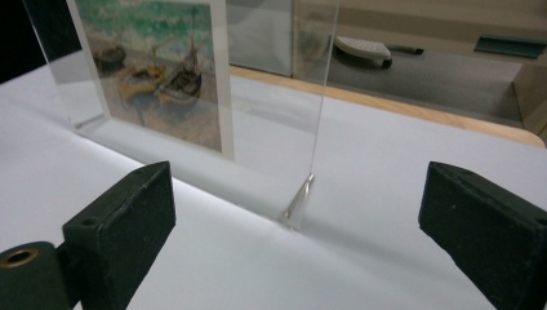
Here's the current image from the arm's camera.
Nearer to camera: pixel (342, 97), or the metal pin at (297, 196)? Answer: The metal pin at (297, 196)
